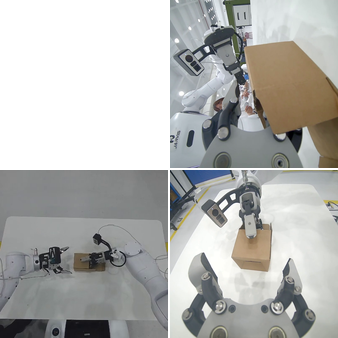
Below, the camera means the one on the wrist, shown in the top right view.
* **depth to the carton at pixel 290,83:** 6.8 cm.
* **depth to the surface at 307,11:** 7.2 cm.
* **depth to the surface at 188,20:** 384.2 cm.
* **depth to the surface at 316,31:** 6.9 cm.
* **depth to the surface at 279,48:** 9.5 cm.
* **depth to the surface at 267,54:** 8.9 cm.
